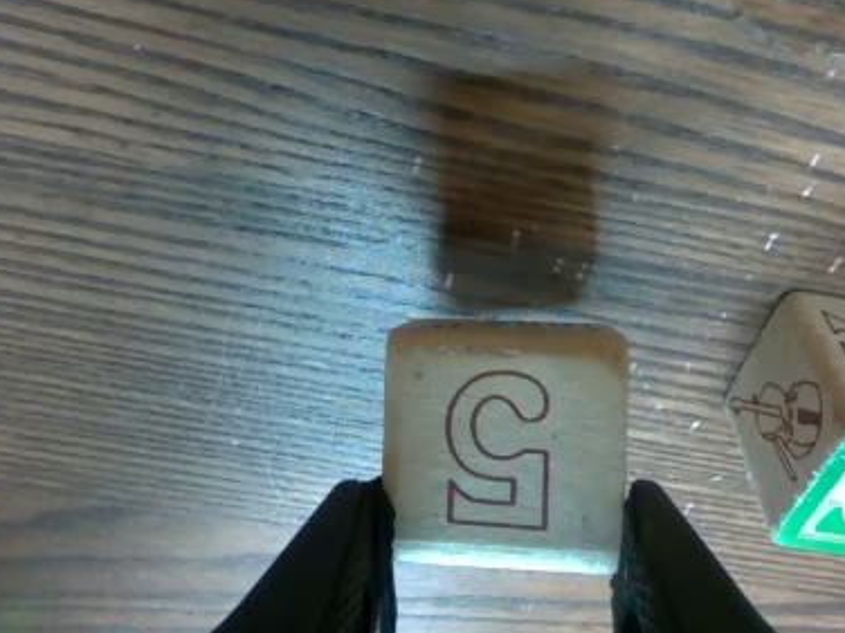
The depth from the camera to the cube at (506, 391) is 9.2 centimetres.
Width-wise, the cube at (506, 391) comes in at 3.0 centimetres.
